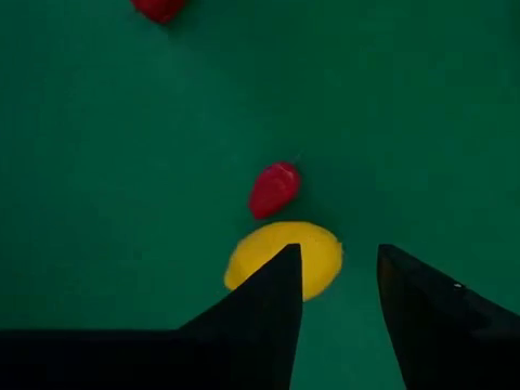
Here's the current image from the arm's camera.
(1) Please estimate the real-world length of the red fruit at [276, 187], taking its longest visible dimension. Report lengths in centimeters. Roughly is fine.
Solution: 4 centimeters
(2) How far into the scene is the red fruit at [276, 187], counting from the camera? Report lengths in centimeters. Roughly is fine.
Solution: 21 centimeters
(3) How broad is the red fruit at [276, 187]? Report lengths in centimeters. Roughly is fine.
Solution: 2 centimeters
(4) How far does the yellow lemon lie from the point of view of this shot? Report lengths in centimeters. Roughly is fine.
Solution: 20 centimeters
